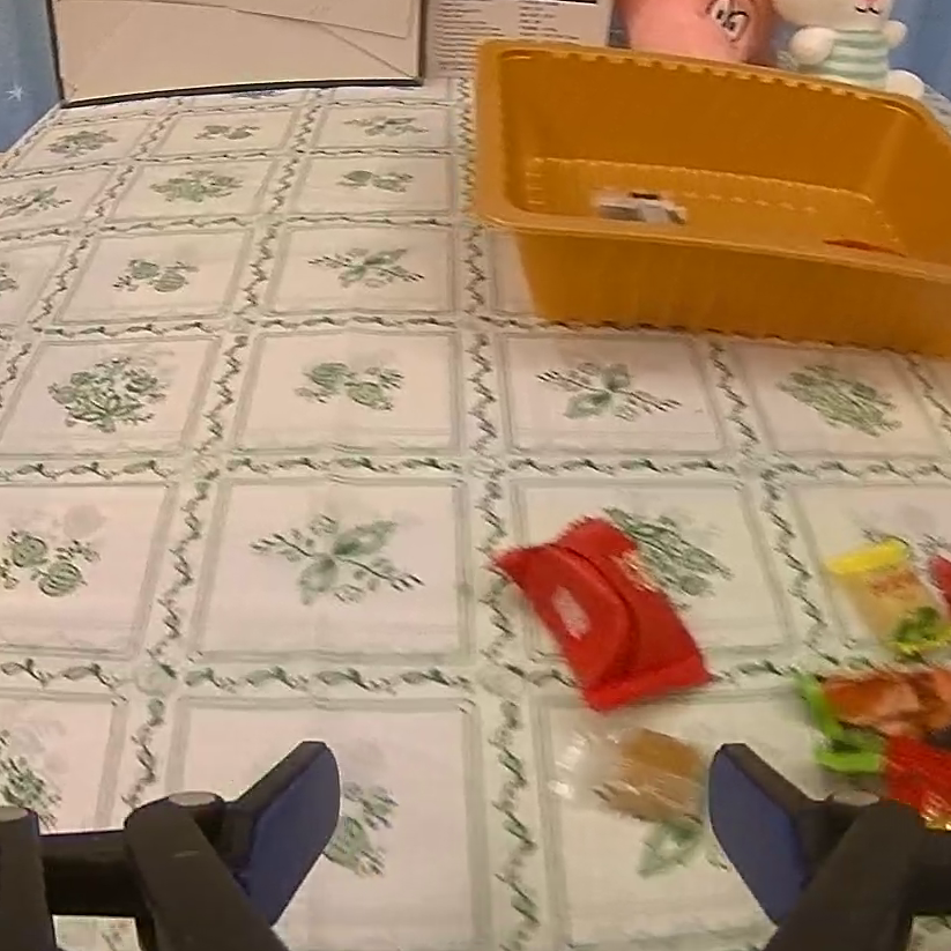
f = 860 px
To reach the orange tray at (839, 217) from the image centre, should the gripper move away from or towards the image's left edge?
away from

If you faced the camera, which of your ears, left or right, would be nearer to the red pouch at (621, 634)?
left

